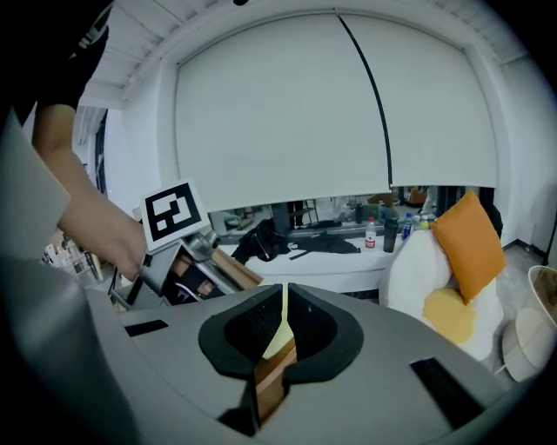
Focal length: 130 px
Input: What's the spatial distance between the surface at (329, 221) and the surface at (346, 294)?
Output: 27.2 in or so.
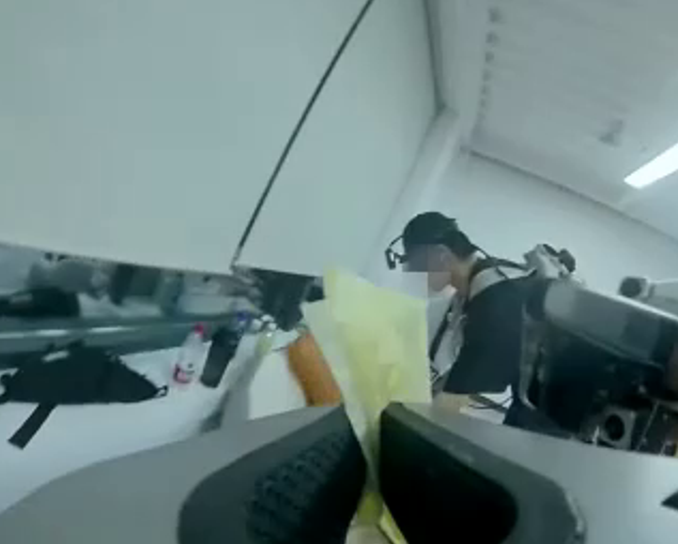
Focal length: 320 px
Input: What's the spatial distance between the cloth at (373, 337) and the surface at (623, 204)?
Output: 172.2 in or so.
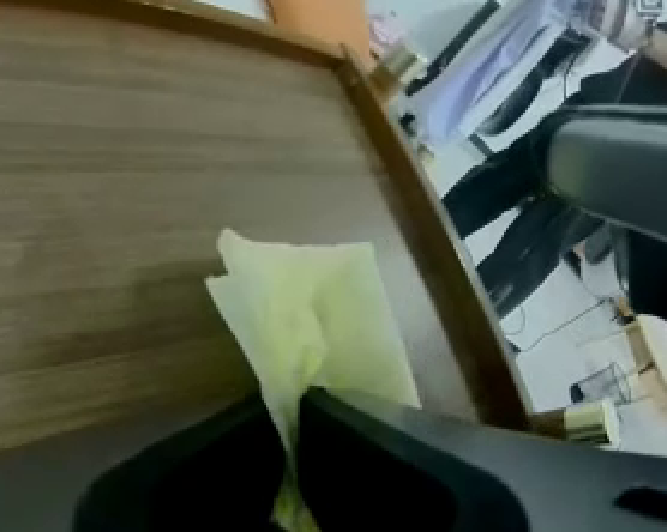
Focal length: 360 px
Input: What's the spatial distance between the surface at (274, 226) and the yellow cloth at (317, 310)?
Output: 1.6 in or so.
